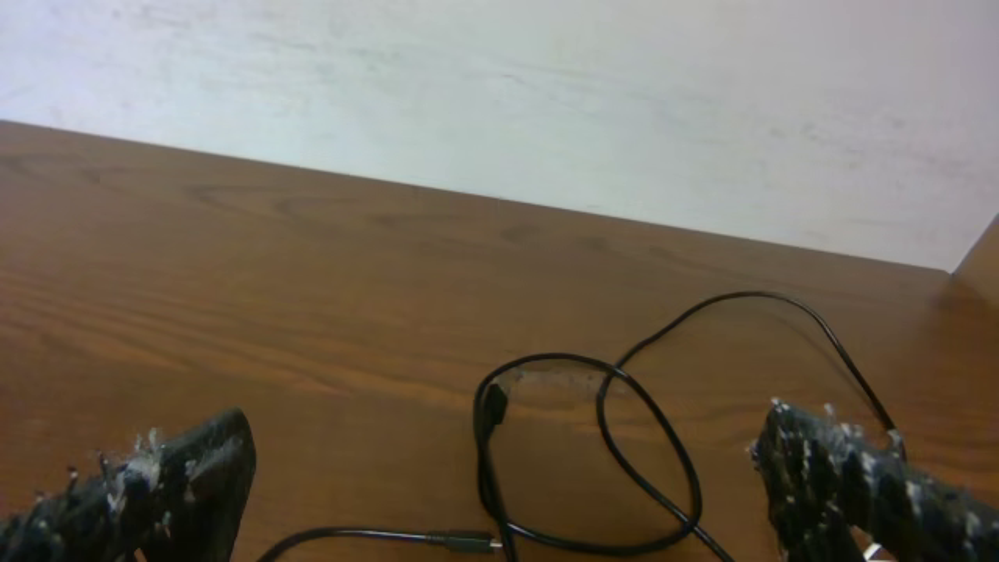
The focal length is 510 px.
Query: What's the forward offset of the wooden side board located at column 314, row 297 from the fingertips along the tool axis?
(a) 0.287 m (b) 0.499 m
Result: a
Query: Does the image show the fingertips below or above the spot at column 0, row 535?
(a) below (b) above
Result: b
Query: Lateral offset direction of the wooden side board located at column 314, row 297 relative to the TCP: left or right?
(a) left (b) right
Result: a
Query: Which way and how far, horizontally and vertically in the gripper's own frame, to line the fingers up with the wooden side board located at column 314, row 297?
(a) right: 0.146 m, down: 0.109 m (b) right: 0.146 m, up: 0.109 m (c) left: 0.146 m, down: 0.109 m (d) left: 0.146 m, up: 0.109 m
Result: c
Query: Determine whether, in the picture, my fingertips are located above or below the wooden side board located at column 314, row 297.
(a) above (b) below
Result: b
